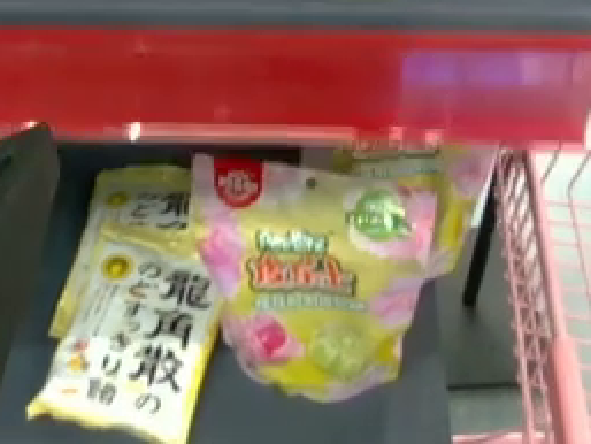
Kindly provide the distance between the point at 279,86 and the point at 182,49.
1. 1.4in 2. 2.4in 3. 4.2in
1. 1.4in
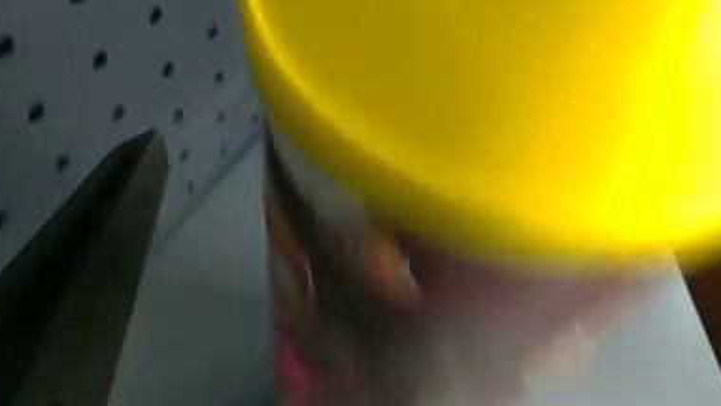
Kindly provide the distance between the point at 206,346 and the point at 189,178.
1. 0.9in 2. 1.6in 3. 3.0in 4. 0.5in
3. 3.0in
